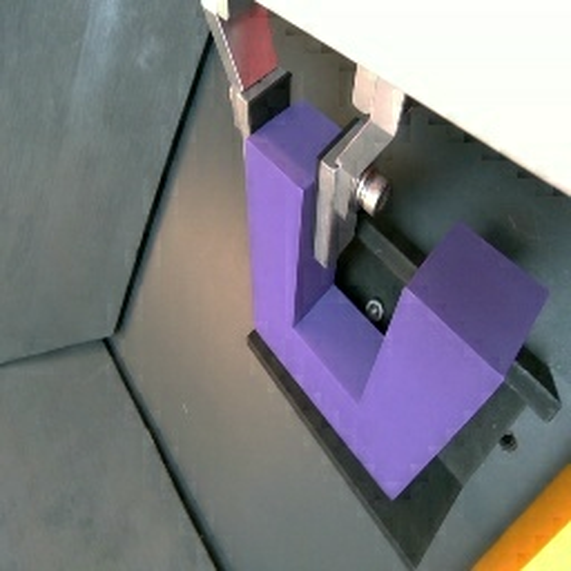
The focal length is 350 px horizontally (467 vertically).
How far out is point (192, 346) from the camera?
0.945 feet

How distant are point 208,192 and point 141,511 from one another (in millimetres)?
205

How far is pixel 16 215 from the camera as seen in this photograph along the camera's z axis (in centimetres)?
29.8

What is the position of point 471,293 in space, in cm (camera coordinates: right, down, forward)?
(5.5, 0.2, 9.9)

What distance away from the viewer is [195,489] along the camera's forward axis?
29.1 cm

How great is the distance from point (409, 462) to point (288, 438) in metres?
0.108

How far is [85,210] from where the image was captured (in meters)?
0.299

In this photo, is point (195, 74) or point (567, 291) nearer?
point (567, 291)

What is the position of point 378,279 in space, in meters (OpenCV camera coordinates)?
(0.055, -0.002, 0.192)

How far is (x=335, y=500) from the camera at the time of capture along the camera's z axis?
217 millimetres

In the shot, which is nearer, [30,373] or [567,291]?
[567,291]

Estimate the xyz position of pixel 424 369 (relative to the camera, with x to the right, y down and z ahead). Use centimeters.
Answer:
(4.6, 2.0, 11.0)

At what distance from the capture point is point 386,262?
14.7 cm

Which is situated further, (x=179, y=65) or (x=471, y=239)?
(x=179, y=65)

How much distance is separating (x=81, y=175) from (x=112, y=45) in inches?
3.27

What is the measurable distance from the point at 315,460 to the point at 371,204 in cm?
15.4

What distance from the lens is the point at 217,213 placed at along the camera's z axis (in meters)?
0.268

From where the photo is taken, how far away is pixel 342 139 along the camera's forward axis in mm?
119

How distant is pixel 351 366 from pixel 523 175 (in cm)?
10.3

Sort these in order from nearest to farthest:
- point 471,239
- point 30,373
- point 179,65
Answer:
point 471,239, point 179,65, point 30,373

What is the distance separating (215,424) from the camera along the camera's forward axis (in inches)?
10.85

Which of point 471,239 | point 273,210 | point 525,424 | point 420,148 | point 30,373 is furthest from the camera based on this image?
point 30,373

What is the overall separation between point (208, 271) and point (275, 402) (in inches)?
3.70
